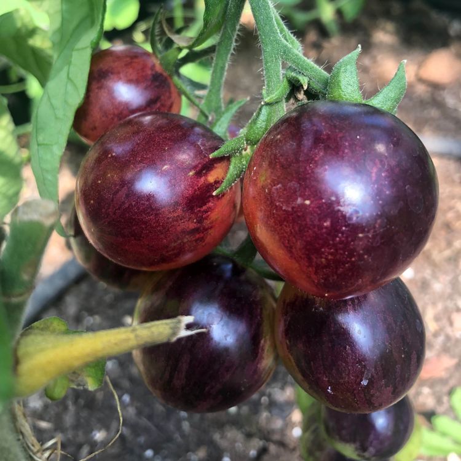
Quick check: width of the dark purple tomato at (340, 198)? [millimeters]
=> about 34 millimeters
